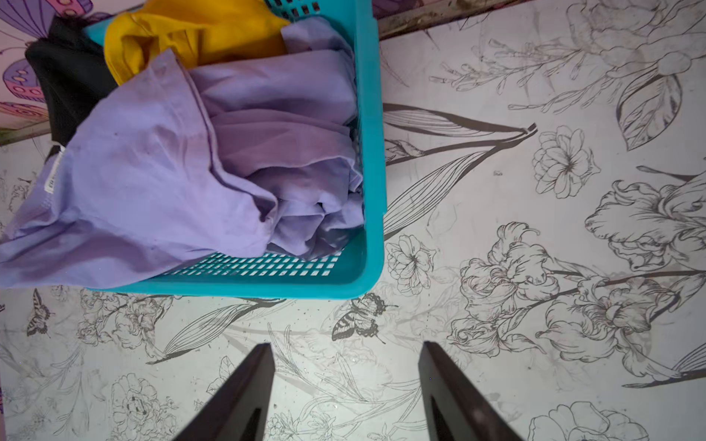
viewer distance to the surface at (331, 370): 32.0 centimetres
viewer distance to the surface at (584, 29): 24.4 centimetres
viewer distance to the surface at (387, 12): 29.2 centimetres
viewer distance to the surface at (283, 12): 22.8 centimetres
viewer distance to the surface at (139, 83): 19.3 centimetres
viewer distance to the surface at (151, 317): 38.5 centimetres
